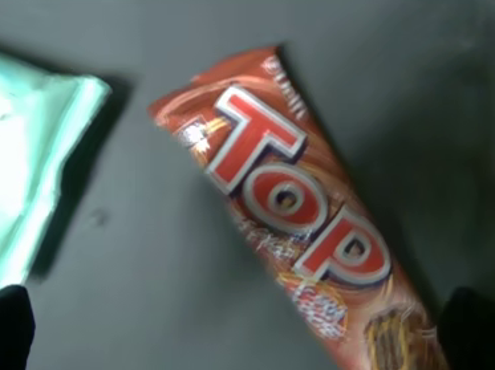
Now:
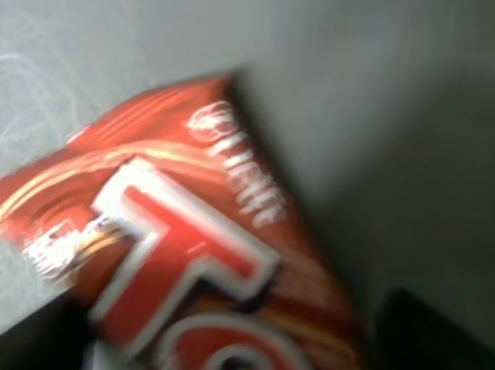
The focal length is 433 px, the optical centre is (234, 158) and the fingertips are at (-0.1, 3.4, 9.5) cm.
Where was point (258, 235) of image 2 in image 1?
[296, 124]
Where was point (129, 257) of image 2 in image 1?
[231, 134]
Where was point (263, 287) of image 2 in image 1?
[299, 149]
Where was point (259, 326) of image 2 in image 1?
[297, 171]
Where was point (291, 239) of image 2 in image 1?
[313, 128]
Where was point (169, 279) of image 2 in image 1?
[251, 145]
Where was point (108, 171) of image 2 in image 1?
[220, 90]
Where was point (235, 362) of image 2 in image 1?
[284, 194]
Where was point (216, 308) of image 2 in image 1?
[275, 161]
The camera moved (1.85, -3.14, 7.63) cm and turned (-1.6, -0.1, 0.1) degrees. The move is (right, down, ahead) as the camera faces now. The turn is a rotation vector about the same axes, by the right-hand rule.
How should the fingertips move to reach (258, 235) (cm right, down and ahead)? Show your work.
Same point in image 1: (296, 124)
Lens distortion: small
Without the rotation = (296, 124) rotated by (1.6, 0.1, -0.1) degrees = (297, 112)
Disparity in y = 112 - 235 = -123 px
Pixels from centre = 112 - 158 = -46 px
Depth = (focal length × move down - pixels from centre × move ahead) / disparity = (433 × (-3.14) - (-46) × 7.63) / (-123) = (-1359.62 - (-350.98)) / (-123) = -1008.64 / (-123) = 8.2 cm
Right of the camera = (x - centre x) × depth / focal length = (258 - 234) × 8.2 / 433 = 0.5 cm
Down from the camera = (y - centre y) × depth / focal length = (235 - 158) × 8.2 / 433 = 1.5 cm
Offset = (right, down, depth) - fingertips = (0.5, 1.5, 8.2) - (-0.1, 3.4, 9.5) = (0.6, -1.9, -1.3) cm
If I closed now, would that point be between the fingertips? no
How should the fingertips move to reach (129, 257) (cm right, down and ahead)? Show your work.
Same point in image 1: (231, 134)
Lens distortion: small
Without the rotation = (231, 134) rotated by (1.6, 0.1, -0.1) degrees = (232, 122)
Disparity in y = 122 - 257 = -135 px
Pixels from centre = 122 - 158 = -36 px
Depth = (focal length × move down - pixels from centre × move ahead) / disparity = (433 × (-3.14) - (-36) × 7.63) / (-135) = (-1359.62 - (-274.68)) / (-135) = -1084.94 / (-135) = 8.0 cm
Right of the camera = (x - centre x) × depth / focal length = (129 - 234) × 8.0 / 433 = -1.9 cm
Down from the camera = (y - centre y) × depth / focal length = (257 - 158) × 8.0 / 433 = 1.8 cm
Offset = (right, down, depth) - fingertips = (-1.9, 1.8, 8.0) - (-0.1, 3.4, 9.5) = (-1.8, -1.6, -1.5) cm
If I closed now, would that point be between the fingertips? no
